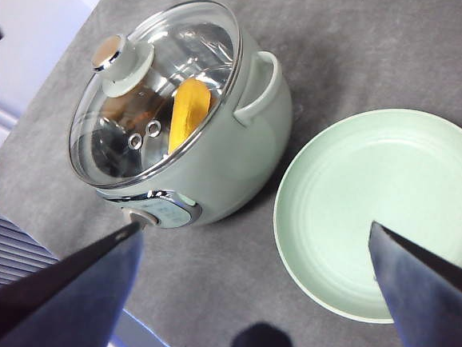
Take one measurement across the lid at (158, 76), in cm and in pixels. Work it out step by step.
Real size ~ 23.1 cm
Edges: (87, 181), (210, 1)
Size in pixels = sqrt((210 - 87)**2 + (181 - 1)**2) = 218 px
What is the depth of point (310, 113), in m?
0.44
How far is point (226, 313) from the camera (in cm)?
37.7
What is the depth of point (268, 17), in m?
0.56
